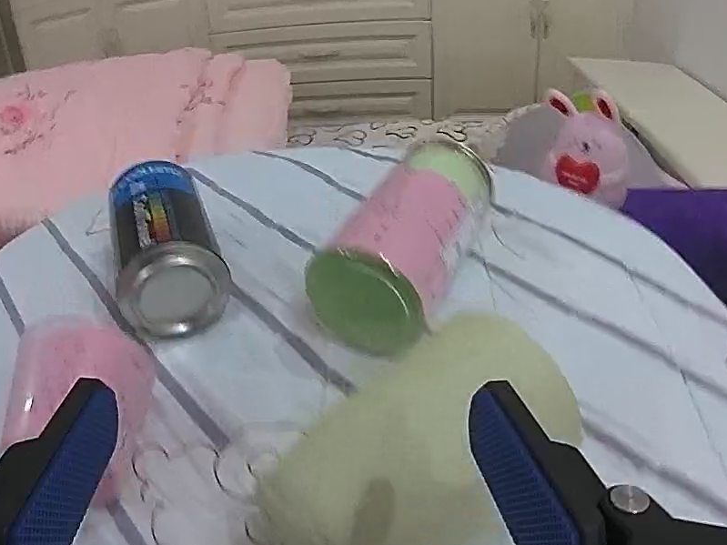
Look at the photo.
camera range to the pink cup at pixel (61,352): 0.225 m
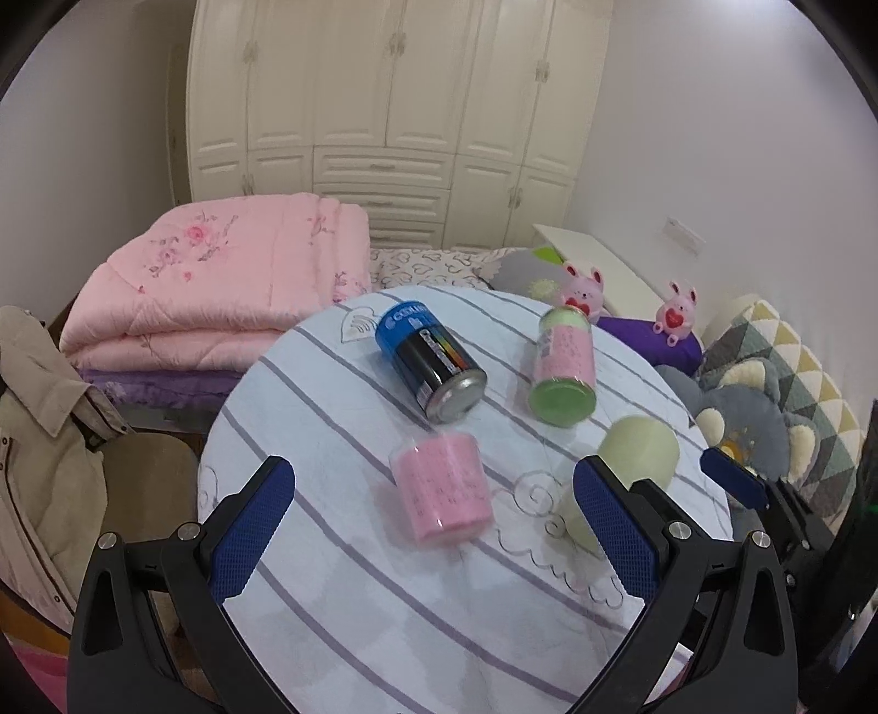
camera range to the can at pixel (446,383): 0.271 m
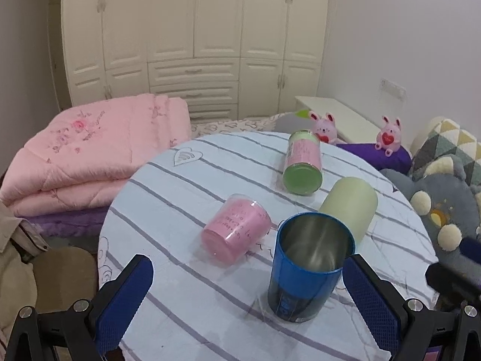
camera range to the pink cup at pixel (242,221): 0.260 m
